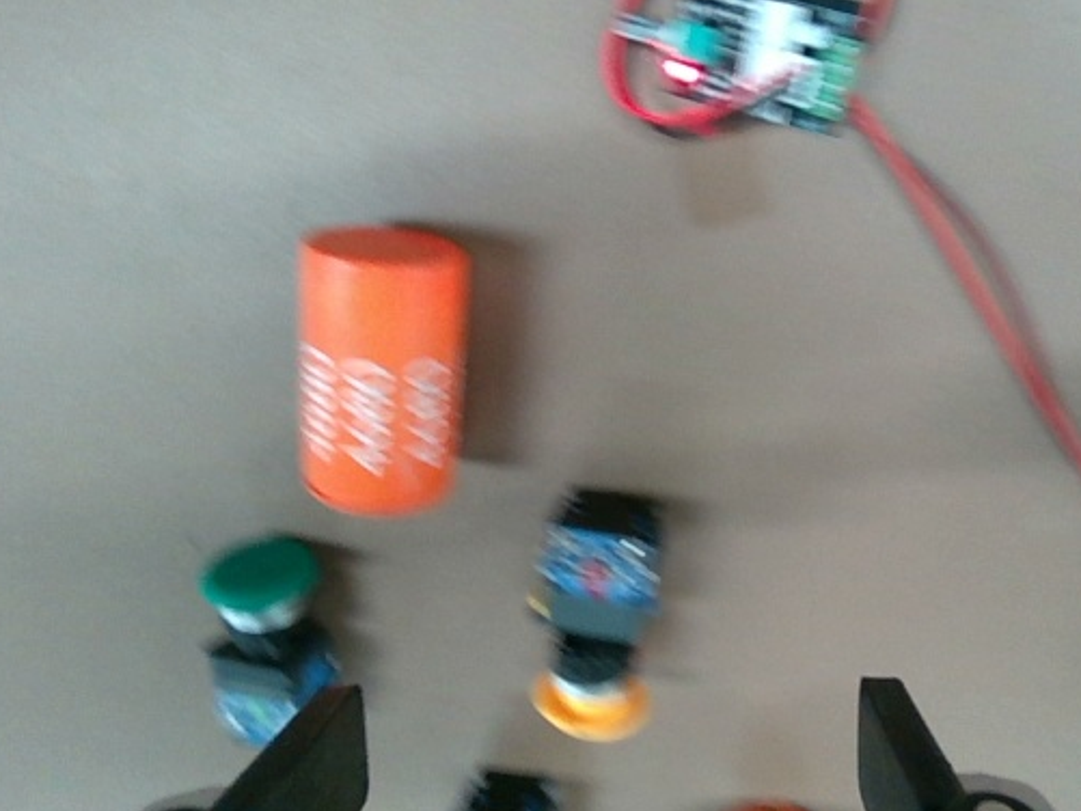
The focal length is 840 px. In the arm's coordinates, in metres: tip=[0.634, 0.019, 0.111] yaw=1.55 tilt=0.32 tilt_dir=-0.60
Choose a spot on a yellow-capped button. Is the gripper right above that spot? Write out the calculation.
Yellow-capped button: at (594, 624)
Where the gripper would land: (703, 444)
Gap right in the image ≈ -0.032 m
Gap up in the image ≈ -0.054 m
Image right, in the arm's axes = (cos(yaw), sin(yaw)) = (cos(1.55), sin(1.55)) = (0.021, 1.000)
Image up, in the arm's axes = (-sin(yaw), cos(yaw)) = (-1.000, 0.021)
Move = gap right × image right + gap up × image up = -0.032 × (0.021, 1.000) + (-0.054) × (-1.000, 0.021) = (0.053, -0.033) m
Goal = tip + move = (0.634, 0.019) + (0.053, -0.033) = (0.687, -0.014) m
Distance to move = √(0.053² + (-0.033)²) = 0.062 m
Lined up (within 0.02 m)? 0.062 ≥ 0.02, so no
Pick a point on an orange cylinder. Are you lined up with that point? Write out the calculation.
Orange cylinder: at (382, 397)
Where the gripper would land: (703, 444)
Gap right in the image ≈ -0.089 m
Gap up in the image ≈ 0.028 m
Image right, in the arm's axes = (cos(yaw), sin(yaw)) = (cos(1.55), sin(1.55)) = (0.021, 1.000)
Image up, in the arm's axes = (-sin(yaw), cos(yaw)) = (-1.000, 0.021)
Move = gap right × image right + gap up × image up = -0.089 × (0.021, 1.000) + 0.028 × (-1.000, 0.021) = (-0.030, -0.088) m
Goal = tip + move = (0.634, 0.019) + (-0.030, -0.088) = (0.604, -0.069) m
Distance to move = √((-0.030)² + (-0.088)²) = 0.093 m
Lined up (within 0.02 m)? 0.093 ≥ 0.02, so no
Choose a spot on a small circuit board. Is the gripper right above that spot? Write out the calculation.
Small circuit board: at (760, 48)
Where the gripper would land: (703, 444)
Gap right in the image ≈ 0.017 m
Gap up in the image ≈ 0.121 m
Image right, in the arm's axes = (cos(yaw), sin(yaw)) = (cos(1.55), sin(1.55)) = (0.021, 1.000)
Image up, in the arm's axes = (-sin(yaw), cos(yaw)) = (-1.000, 0.021)
Move = gap right × image right + gap up × image up = 0.017 × (0.021, 1.000) + 0.121 × (-1.000, 0.021) = (-0.121, 0.020) m
Goal = tip + move = (0.634, 0.019) + (-0.121, 0.020) = (0.513, 0.039) m
Distance to move = √((-0.121)² + 0.020²) = 0.123 m
Lined up (within 0.02 m)? 0.123 ≥ 0.02, so no
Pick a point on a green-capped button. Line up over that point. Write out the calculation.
Green-capped button: at (266, 624)
Where the gripper would land: (703, 444)
Gap right in the image ≈ -0.155 m
Gap up in the image ≈ -0.067 m
Image right, in the arm's axes = (cos(yaw), sin(yaw)) = (cos(1.55), sin(1.55)) = (0.021, 1.000)
Image up, in the arm's axes = (-sin(yaw), cos(yaw)) = (-1.000, 0.021)
Move = gap right × image right + gap up × image up = -0.155 × (0.021, 1.000) + (-0.067) × (-1.000, 0.021) = (0.064, -0.156) m
Goal = tip + move = (0.634, 0.019) + (0.064, -0.156) = (0.698, -0.137) m
Distance to move = √(0.064² + (-0.156)²) = 0.169 m
Lined up already (within 0.02 m)? 0.169 ≥ 0.02, so no
